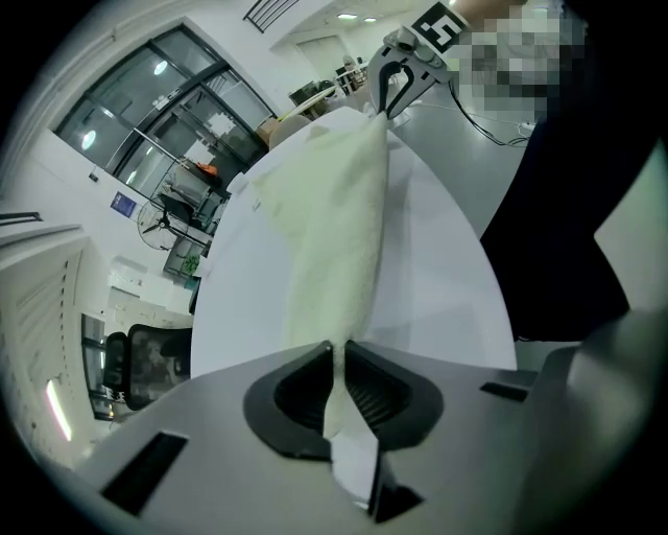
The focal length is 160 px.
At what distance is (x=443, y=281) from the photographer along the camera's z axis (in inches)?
5.30

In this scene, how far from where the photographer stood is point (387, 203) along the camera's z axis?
0.653ft

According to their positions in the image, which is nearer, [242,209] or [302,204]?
[302,204]

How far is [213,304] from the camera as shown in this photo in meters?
0.34

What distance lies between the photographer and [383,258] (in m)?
0.17

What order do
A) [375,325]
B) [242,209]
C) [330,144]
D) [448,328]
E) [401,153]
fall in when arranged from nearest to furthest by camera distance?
[448,328] → [375,325] → [401,153] → [330,144] → [242,209]

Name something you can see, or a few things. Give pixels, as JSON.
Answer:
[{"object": "towel", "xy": [336, 236]}]

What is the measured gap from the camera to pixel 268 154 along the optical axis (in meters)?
0.61

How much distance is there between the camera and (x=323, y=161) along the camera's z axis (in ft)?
1.02

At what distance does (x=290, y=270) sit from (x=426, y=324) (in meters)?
0.20

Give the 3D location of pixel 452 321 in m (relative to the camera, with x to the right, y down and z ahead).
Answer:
(0.107, 0.050, 0.118)

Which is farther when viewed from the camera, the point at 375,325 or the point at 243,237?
the point at 243,237

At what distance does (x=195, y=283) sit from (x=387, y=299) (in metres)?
3.29

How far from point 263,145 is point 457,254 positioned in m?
4.46

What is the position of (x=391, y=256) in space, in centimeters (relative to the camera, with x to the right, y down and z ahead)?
(6.4, -1.0, 17.0)

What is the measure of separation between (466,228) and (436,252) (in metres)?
0.05

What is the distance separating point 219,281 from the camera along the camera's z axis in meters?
0.36

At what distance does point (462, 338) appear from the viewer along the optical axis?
10.8 centimetres
